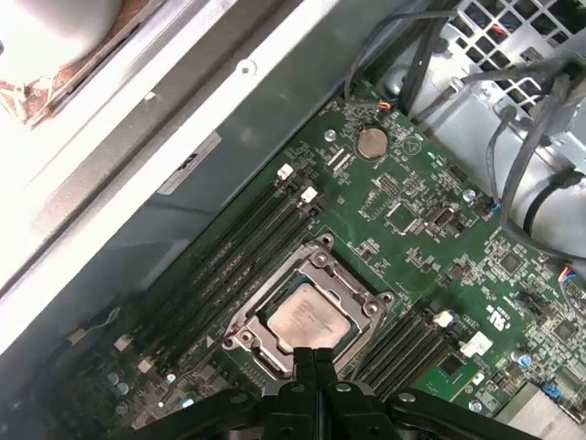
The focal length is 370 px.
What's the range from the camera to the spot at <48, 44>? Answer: About 10.0 inches.
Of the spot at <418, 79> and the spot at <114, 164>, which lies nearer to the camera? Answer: The spot at <114, 164>.
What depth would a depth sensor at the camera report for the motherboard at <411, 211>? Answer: About 9.5 inches.
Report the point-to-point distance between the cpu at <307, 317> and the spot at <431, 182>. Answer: About 4.8 inches.
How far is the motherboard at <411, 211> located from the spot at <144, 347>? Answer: About 7.7 inches.
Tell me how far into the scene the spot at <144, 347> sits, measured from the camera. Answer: About 9.1 inches.
